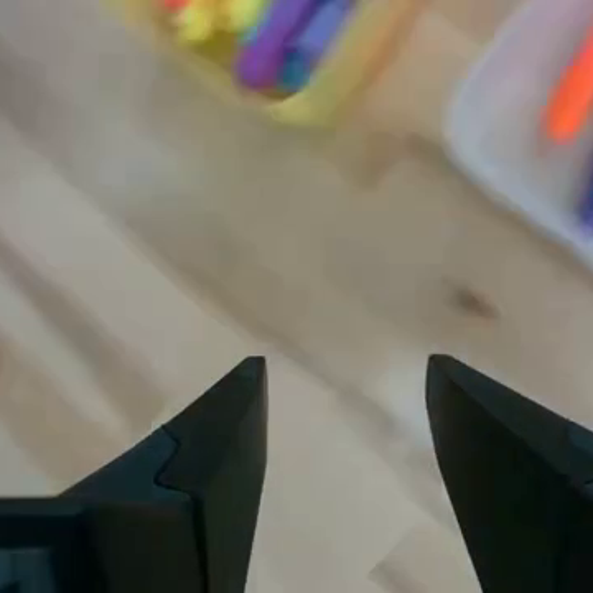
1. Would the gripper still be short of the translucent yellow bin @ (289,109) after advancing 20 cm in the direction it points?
no
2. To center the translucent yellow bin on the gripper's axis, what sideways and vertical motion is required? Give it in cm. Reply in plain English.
To center the translucent yellow bin on the tool axis, the gripper moves 1.8 cm left and 4.9 cm up.
